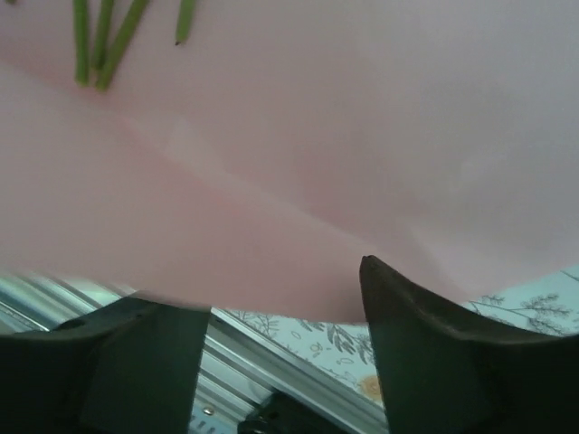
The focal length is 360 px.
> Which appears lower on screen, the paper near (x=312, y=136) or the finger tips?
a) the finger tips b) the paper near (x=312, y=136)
a)
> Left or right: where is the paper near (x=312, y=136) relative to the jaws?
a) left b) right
b)
